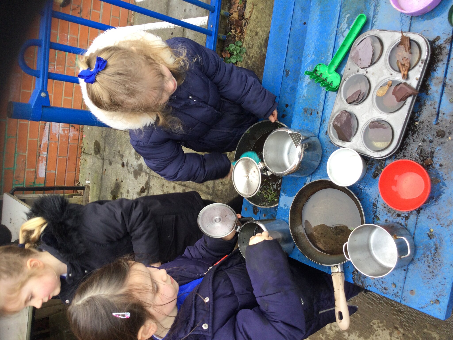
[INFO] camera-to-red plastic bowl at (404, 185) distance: 79.0 cm
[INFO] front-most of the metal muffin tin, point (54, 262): the metal muffin tin
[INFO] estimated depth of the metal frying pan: 95.8 cm
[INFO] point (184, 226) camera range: 124.2 cm
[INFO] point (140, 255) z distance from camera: 111.8 cm
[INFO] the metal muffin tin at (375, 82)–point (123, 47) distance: 61.1 cm
